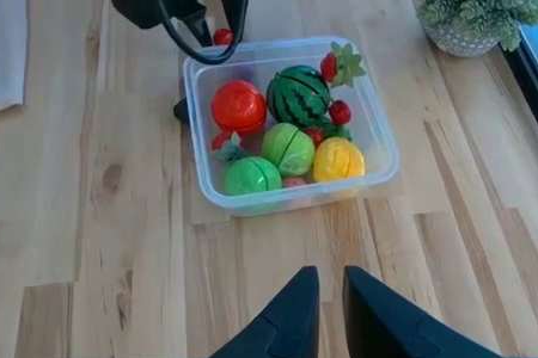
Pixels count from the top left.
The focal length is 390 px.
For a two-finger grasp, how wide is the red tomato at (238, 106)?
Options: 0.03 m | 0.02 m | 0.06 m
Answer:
0.06 m
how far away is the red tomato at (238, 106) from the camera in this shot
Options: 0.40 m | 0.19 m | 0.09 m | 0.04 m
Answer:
0.40 m
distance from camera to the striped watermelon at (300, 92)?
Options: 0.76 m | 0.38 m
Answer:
0.38 m
